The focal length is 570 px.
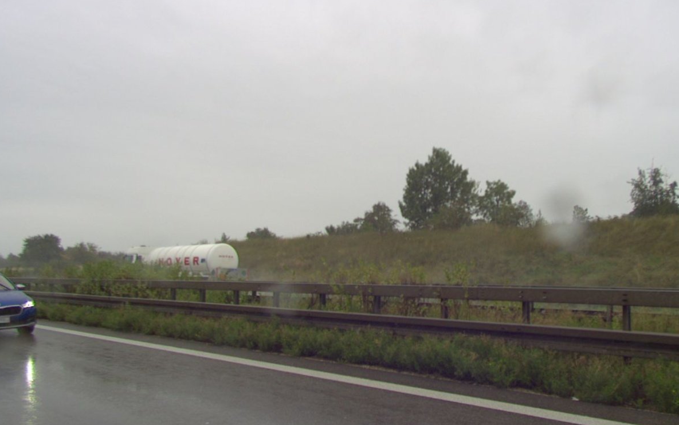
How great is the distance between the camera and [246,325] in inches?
425

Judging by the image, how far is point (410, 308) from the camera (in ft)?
33.0

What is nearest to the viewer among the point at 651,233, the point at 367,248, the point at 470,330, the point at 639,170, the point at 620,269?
the point at 470,330

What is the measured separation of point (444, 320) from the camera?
9.37 metres

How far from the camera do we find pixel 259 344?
10505 mm

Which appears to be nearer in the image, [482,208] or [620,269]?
[620,269]

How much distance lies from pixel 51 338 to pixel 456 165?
5516 cm

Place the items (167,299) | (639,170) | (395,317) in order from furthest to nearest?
(639,170)
(167,299)
(395,317)

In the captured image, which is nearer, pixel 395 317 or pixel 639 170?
pixel 395 317

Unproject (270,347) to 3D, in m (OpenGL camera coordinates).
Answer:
(-1.21, -2.30, -10.07)

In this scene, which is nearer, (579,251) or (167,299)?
(167,299)

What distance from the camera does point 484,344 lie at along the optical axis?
717cm

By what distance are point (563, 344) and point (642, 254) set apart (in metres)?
28.6

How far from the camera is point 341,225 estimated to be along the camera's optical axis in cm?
5757

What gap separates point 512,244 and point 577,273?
7.63 m

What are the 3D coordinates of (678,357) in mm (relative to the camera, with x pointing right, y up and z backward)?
(3584, -1474, -5683)

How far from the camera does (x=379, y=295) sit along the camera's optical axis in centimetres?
905

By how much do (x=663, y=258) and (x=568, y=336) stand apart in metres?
27.9

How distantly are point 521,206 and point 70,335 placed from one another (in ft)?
121

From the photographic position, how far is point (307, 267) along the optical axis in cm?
5008

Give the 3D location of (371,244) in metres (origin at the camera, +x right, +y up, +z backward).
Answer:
(2.87, -2.75, -50.58)

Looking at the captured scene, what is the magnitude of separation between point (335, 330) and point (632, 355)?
474cm

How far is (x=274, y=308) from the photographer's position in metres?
12.0
